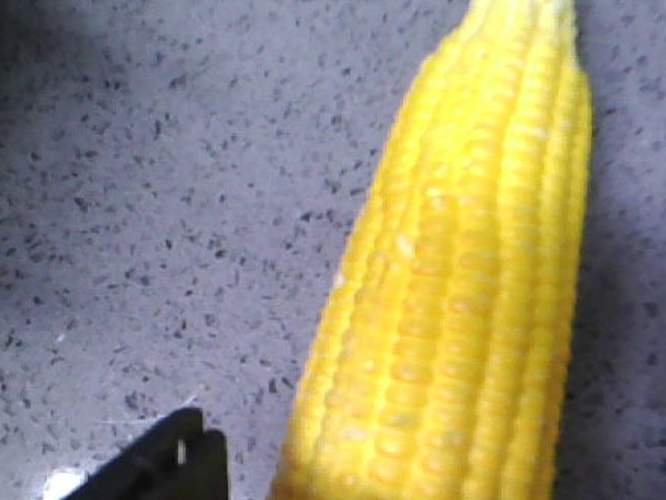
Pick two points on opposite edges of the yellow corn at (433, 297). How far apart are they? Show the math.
Actual size ≈ 4.5 cm
Endpoints: (341, 271), (570, 336)
Apparent size = √((570 - 341)² + (336 - 271)²) = 238 px
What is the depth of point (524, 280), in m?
0.13
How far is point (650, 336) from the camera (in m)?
0.17
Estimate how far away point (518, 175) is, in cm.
13.8
